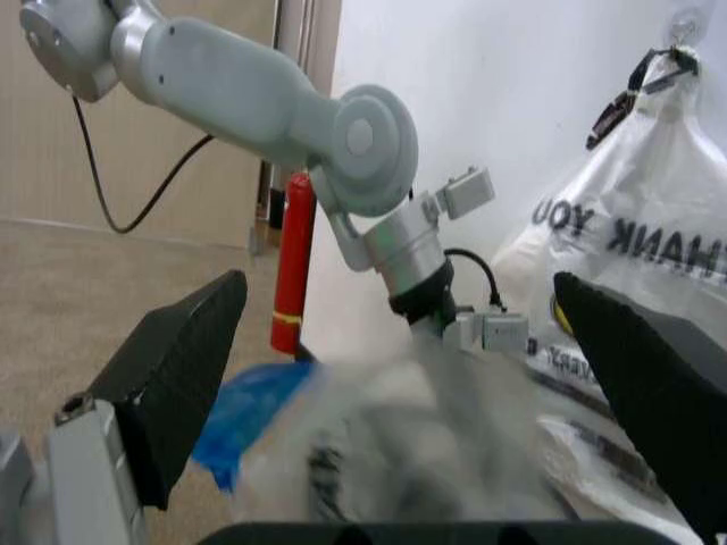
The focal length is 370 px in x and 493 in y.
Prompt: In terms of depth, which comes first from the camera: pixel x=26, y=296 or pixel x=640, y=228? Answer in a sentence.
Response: Pixel x=640, y=228 is the nearer one.

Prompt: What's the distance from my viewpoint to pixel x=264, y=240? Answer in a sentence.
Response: It's 95.3 inches away.

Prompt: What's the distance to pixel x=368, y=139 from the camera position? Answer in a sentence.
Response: It's roughly 13.2 inches from the lens.

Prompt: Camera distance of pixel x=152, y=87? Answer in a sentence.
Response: Pixel x=152, y=87 sits about 14.2 inches away.

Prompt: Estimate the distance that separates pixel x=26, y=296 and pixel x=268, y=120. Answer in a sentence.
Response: My estimate is 49.0 inches.

